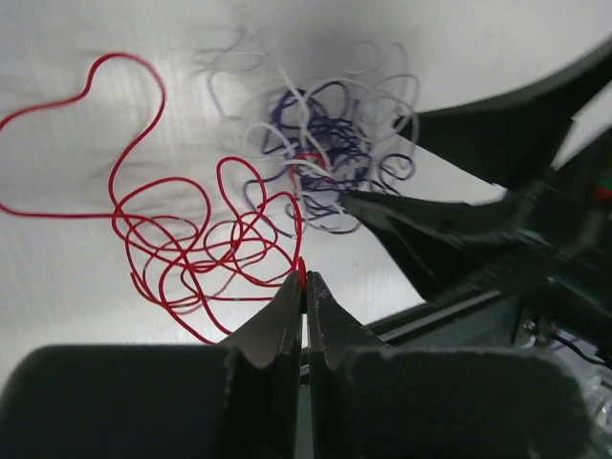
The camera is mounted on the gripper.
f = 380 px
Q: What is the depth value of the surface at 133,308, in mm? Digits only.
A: 214
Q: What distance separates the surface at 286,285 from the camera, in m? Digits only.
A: 0.125
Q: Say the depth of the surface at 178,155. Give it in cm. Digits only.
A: 19.7
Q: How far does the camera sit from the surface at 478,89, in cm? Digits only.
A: 29.6
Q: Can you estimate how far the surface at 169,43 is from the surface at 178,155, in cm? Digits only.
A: 5.3
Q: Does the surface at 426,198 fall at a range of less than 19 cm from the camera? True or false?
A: False.
